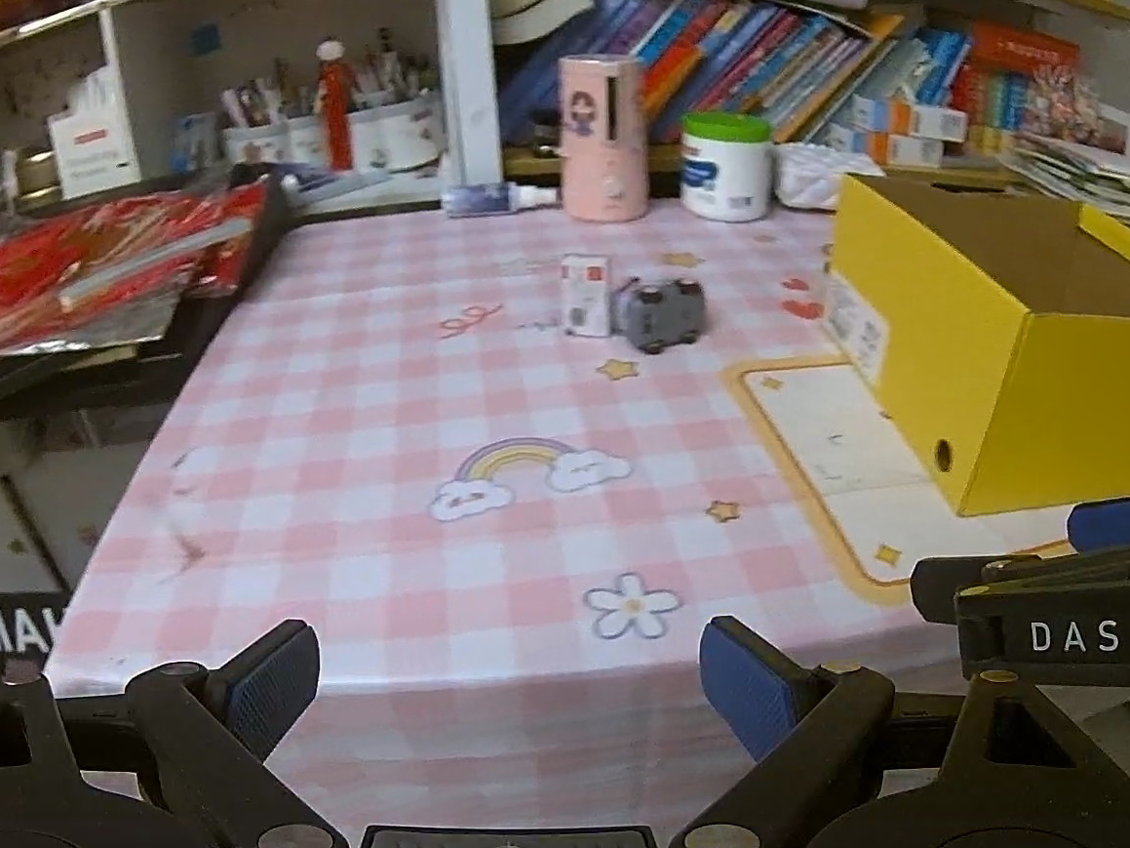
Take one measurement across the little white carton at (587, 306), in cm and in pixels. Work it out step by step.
Physical size ≈ 5.8 cm
Edges: (587, 255), (587, 337)
Size in the image = 337 - 255 = 82 px
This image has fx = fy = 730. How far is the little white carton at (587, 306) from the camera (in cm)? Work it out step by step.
Distance from the camera = focal length * physical size / size in the image = 730 * 5.8 / 82 = 51.6 cm
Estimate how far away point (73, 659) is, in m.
0.288
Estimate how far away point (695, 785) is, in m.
0.308
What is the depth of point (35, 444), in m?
0.981
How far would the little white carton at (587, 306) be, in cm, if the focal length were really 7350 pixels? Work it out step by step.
Distance from the camera = focal length * physical size / size in the image = 7350 * 5.8 / 82 = 519.9 cm
